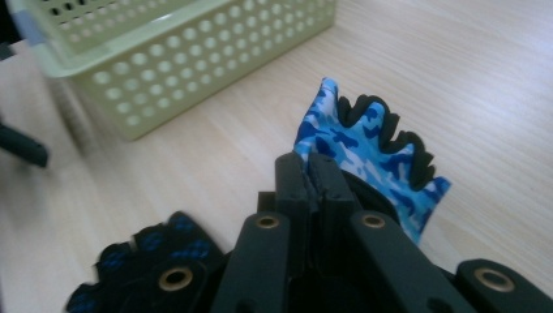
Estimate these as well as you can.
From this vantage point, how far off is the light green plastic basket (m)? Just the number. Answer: 0.217
